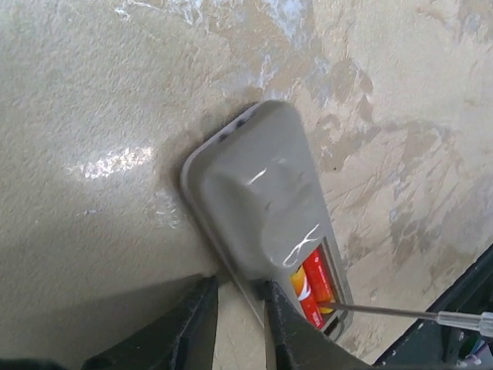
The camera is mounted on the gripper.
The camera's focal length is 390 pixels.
**Question:** Side offset from my fingertips to the red-orange batteries at [312, 284] in cm? Roughly is fine.
**Answer:** To be in line with the red-orange batteries at [312, 284], the fingertips should slide 3cm right.

